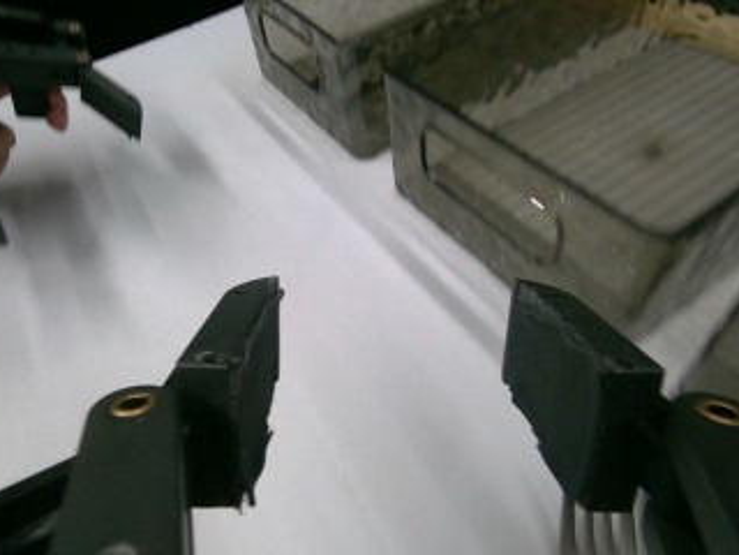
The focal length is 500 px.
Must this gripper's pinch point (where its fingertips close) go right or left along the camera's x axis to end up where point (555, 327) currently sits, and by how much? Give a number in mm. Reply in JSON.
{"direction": "right", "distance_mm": 27}

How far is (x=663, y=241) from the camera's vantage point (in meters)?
0.155

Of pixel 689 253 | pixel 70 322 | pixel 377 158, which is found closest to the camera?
pixel 689 253

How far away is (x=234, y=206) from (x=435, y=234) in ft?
0.407

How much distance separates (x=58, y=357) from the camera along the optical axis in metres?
0.247

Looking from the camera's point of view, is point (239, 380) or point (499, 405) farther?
point (499, 405)

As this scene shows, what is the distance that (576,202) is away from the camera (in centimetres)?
17.2

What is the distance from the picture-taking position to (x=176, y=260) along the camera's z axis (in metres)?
0.281

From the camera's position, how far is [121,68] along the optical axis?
0.444 m

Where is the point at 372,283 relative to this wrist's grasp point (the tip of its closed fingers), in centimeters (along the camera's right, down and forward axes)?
(-0.1, -0.4, 14.1)

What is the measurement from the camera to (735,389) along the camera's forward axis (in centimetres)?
16.2

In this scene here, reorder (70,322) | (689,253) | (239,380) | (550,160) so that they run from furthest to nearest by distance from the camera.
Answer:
(550,160) → (70,322) → (689,253) → (239,380)

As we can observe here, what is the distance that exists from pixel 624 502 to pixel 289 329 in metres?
0.183

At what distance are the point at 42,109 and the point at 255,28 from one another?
15.6 cm

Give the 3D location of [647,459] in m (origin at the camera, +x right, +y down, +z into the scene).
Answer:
(0.038, 0.025, 0.071)

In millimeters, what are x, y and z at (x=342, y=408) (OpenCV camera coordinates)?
(-11, 55, 212)

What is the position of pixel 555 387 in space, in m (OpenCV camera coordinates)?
(0.030, 0.018, 0.083)

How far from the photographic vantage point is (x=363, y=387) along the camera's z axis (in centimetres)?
21.7

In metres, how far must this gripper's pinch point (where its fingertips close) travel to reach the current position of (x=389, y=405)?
0.109

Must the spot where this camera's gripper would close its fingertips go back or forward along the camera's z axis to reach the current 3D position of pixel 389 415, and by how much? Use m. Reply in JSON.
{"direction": "forward", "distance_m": 0.095}

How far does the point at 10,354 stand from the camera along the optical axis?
0.825 ft

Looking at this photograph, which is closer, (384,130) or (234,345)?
(234,345)

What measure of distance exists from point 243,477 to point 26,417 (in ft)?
0.703

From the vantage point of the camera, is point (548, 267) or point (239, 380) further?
point (548, 267)

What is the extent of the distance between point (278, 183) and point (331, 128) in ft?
0.171

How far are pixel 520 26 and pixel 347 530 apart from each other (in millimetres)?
268

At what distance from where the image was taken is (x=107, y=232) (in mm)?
304
